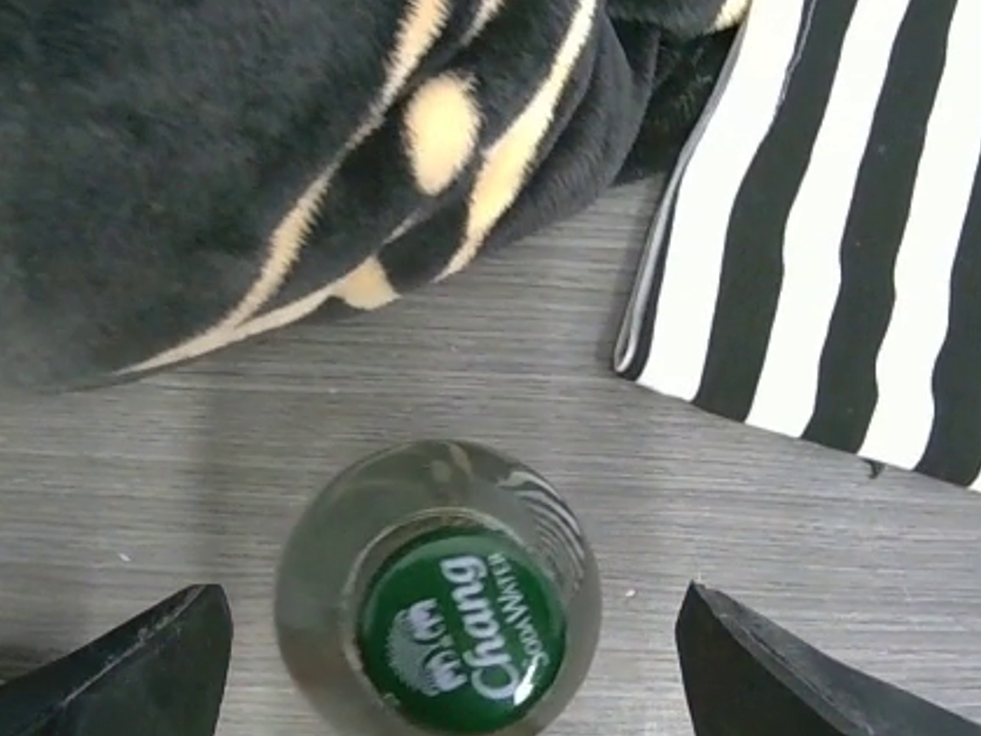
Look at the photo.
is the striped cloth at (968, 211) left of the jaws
no
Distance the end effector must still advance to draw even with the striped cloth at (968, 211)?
Roughly 177 mm.
